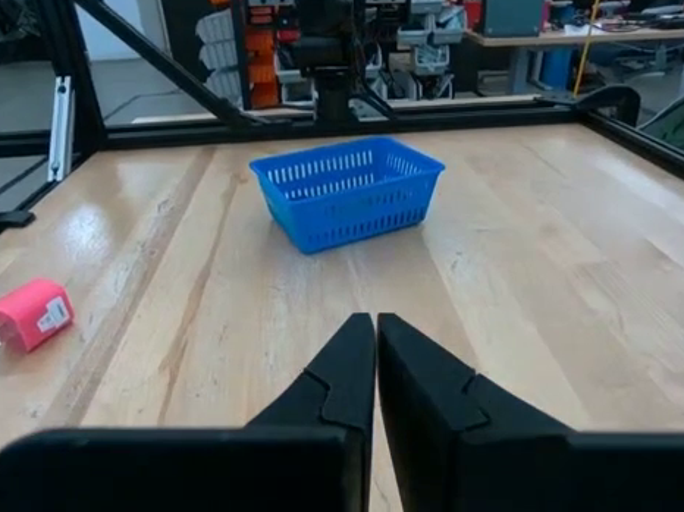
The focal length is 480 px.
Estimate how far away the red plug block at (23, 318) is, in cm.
31.7
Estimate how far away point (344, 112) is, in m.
0.688
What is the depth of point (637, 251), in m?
0.390
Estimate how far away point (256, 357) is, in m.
0.310
